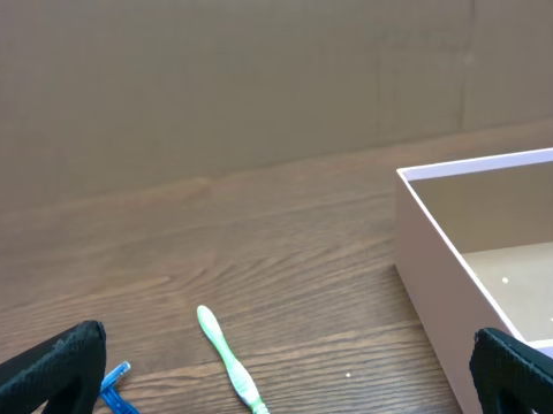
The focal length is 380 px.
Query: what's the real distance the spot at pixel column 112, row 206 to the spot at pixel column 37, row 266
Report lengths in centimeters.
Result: 14.0 centimetres
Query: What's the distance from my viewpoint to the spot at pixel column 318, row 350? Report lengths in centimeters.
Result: 29.0 centimetres
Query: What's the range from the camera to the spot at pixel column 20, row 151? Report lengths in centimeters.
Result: 56.5 centimetres
